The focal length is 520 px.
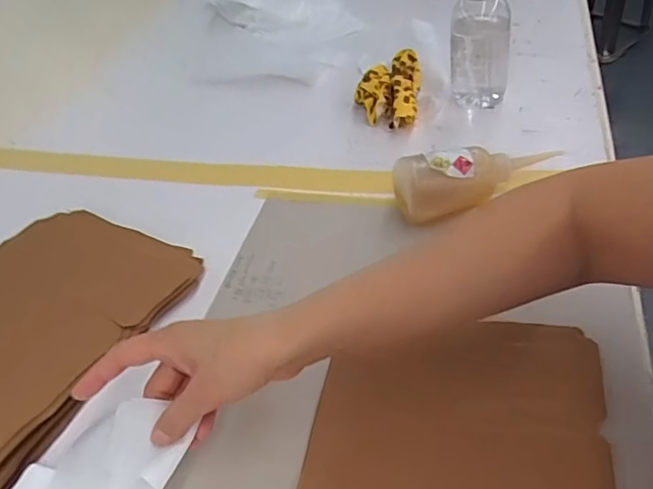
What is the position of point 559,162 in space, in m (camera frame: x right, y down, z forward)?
(0.246, -0.087, 0.526)

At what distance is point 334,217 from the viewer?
0.548 metres

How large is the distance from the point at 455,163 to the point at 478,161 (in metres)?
0.031

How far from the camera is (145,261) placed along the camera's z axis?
52.2 centimetres

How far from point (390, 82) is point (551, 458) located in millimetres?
472

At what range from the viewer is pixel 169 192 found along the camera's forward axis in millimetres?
644

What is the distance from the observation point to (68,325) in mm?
476

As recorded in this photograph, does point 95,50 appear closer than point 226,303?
No

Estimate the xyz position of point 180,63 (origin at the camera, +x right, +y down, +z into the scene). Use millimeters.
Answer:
(-287, -360, 1052)

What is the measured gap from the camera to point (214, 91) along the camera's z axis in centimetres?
81.5

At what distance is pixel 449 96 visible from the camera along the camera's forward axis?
2.192ft

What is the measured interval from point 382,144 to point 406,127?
40mm

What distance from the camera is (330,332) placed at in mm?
328

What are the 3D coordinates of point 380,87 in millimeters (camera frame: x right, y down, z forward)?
(69, -198, 648)

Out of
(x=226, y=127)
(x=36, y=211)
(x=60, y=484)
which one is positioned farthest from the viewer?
(x=226, y=127)

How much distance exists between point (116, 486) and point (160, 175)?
0.391m

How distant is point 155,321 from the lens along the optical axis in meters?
0.479

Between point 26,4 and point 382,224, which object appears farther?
point 26,4

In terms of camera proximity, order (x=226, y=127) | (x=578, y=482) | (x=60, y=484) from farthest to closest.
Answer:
(x=226, y=127)
(x=60, y=484)
(x=578, y=482)

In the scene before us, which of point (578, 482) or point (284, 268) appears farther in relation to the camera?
point (284, 268)

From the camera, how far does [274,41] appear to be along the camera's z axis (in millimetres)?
812

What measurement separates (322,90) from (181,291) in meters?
0.387

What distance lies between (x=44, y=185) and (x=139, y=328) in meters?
0.316
